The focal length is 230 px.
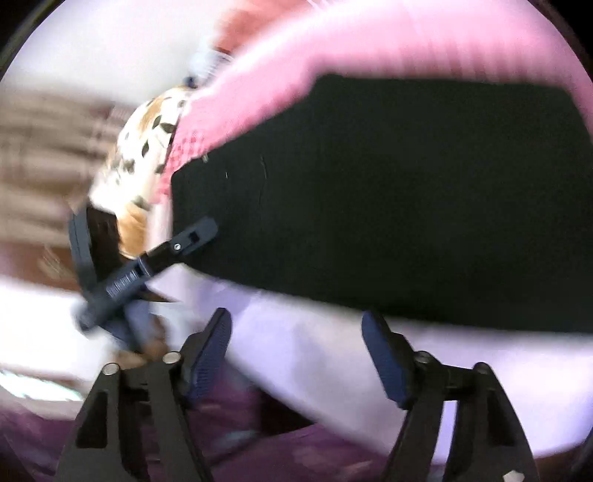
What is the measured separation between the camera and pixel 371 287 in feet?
0.481

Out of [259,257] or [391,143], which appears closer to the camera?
[391,143]

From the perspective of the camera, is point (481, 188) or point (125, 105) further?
point (125, 105)

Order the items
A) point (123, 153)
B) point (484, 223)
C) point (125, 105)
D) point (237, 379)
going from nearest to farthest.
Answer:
point (484, 223)
point (237, 379)
point (123, 153)
point (125, 105)

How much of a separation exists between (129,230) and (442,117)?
0.749 meters

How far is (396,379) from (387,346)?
16 millimetres

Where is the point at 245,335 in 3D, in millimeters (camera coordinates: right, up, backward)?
(-50, -83, -213)

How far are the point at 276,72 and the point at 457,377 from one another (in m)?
0.425

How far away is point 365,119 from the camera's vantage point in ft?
0.516

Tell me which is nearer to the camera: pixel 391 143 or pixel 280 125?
pixel 391 143

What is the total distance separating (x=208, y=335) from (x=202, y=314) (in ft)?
0.691

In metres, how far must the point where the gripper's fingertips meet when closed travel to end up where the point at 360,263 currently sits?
0.058

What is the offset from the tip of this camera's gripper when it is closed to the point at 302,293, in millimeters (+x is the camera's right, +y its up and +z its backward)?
(4, 3, -53)

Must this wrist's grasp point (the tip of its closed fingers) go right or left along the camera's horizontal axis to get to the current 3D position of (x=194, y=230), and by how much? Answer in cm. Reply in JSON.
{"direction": "left", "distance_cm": 8.9}

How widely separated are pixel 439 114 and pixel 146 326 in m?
0.313

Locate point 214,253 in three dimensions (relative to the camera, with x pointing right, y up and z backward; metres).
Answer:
(-0.098, -0.002, -0.262)

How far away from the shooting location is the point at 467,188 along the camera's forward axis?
0.352 feet

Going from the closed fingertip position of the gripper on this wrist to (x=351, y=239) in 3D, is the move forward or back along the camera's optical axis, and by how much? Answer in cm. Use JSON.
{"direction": "forward", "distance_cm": 3.1}

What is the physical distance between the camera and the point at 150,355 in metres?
0.182

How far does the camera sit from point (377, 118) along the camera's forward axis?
151 millimetres

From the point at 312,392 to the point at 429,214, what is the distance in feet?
0.496

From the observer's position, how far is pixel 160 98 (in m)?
0.560

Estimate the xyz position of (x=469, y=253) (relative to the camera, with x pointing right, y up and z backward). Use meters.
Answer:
(0.103, -0.001, -0.106)

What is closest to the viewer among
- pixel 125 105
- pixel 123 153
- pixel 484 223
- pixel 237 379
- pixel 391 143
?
pixel 484 223

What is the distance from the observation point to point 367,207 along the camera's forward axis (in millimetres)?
154

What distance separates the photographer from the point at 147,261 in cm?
14.4

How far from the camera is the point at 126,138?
0.590m
